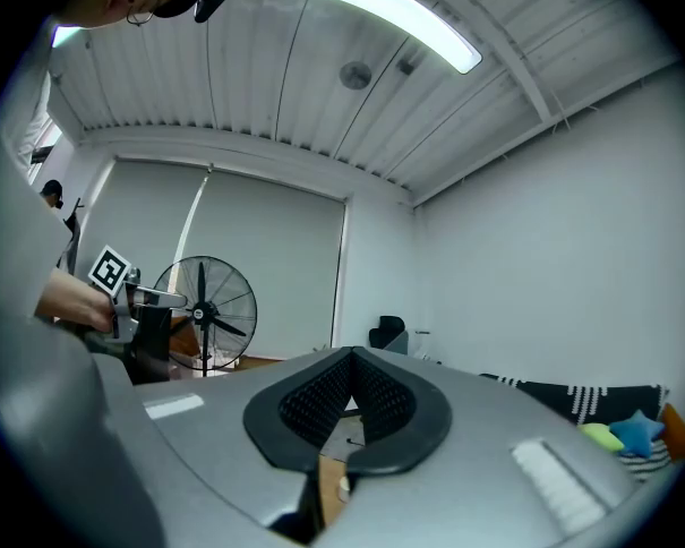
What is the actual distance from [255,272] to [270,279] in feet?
0.525

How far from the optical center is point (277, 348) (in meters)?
1.545

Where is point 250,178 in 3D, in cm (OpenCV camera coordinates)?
(-107.9, -109.1, 169.5)

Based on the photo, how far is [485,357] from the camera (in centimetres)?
115.9

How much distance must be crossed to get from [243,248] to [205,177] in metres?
1.022

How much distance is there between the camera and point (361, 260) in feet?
6.027

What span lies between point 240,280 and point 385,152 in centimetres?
190.0

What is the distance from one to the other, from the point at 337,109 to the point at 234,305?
1829 mm

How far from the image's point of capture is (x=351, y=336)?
166.1 centimetres

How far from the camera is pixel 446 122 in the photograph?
42.50 inches

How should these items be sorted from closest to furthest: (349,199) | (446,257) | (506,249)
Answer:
(506,249)
(446,257)
(349,199)

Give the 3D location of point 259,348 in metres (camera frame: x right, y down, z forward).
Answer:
(-0.780, 0.703, 1.484)

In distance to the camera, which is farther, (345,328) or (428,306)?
(428,306)

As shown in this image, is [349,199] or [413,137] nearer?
[413,137]

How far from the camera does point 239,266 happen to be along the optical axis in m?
1.549

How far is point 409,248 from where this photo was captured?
2119 mm

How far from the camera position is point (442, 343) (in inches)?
64.03

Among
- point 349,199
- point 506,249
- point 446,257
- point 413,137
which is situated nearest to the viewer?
point 506,249

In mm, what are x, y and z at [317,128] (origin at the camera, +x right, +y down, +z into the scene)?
(-273, -1461, 1388)

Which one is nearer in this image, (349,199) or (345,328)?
(345,328)

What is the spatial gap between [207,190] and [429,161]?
2.534 meters

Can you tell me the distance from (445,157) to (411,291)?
1.640 m

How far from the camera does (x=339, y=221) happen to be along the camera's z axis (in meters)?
2.031
